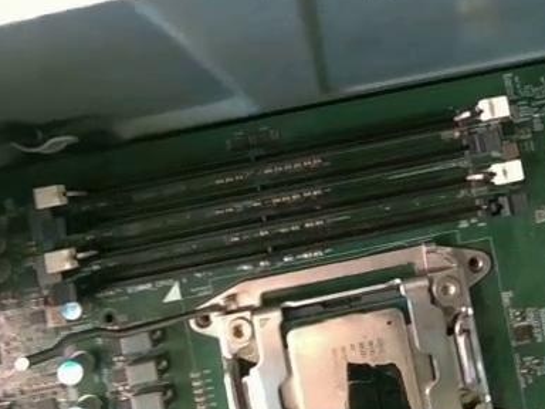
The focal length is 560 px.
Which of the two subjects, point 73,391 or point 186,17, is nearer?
point 186,17

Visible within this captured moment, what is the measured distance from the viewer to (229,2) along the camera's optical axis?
3.21 inches

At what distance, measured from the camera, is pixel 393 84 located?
0.182 meters

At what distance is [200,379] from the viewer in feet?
0.653

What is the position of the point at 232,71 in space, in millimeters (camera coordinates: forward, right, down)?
(128, -9, -30)

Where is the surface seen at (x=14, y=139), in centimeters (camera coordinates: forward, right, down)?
(17.1, -7.5, -1.9)

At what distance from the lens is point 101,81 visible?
0.452 feet

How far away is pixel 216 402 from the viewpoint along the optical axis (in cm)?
19.9

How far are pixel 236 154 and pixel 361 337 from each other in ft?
0.242

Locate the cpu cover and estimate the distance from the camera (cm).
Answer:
(452, 301), 18.1 cm

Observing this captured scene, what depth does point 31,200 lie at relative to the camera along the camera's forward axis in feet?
0.670

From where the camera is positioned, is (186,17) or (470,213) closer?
(186,17)

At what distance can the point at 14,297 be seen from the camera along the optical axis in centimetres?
20.6

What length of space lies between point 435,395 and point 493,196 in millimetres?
67

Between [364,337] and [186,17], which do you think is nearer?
[186,17]

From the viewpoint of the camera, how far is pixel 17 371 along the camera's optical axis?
207 millimetres

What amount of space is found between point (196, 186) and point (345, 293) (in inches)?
2.44

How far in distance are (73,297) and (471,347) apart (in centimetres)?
12.7
